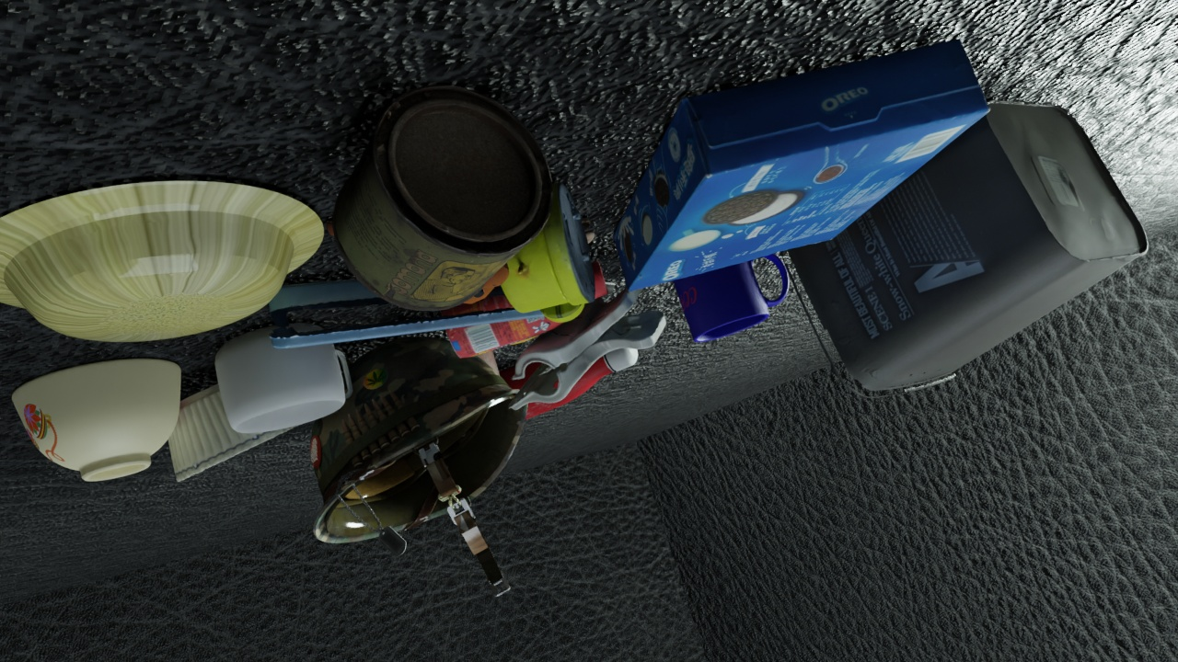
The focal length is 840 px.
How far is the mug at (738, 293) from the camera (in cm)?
85.0
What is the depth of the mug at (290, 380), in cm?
70.0
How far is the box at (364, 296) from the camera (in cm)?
63.0
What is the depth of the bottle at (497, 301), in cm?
71.5
